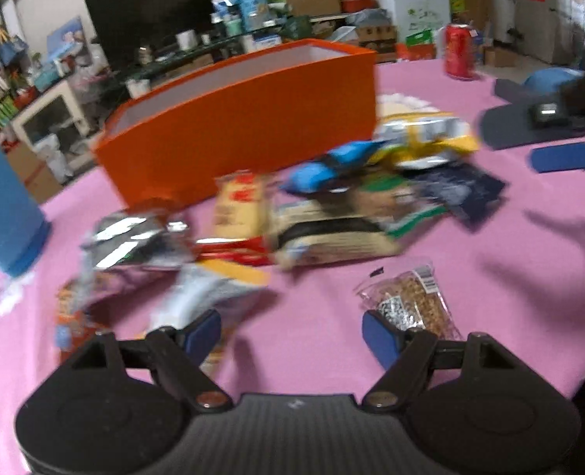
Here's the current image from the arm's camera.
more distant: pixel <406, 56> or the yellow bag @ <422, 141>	pixel <406, 56>
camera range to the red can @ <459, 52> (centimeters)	39.3
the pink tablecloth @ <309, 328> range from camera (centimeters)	17.0
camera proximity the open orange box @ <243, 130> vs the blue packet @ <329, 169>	blue packet
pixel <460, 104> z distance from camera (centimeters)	35.0
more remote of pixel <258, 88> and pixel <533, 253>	pixel <258, 88>
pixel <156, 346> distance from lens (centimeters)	8.2
